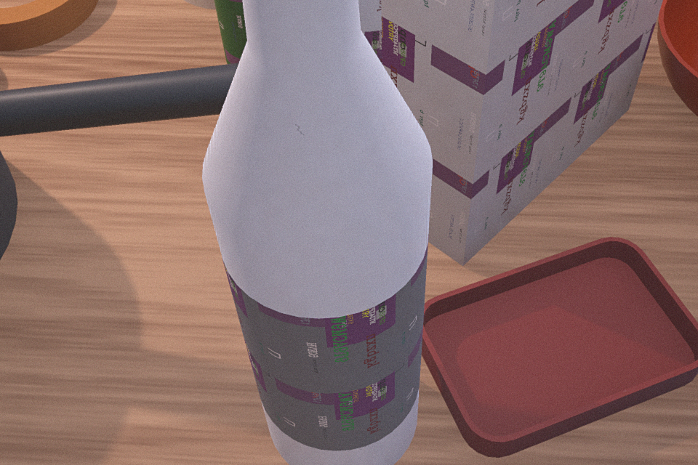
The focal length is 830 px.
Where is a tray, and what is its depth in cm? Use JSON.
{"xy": [557, 345], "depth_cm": 43.5}
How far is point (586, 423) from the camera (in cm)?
40.8
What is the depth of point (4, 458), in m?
0.411
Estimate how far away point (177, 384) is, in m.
0.433
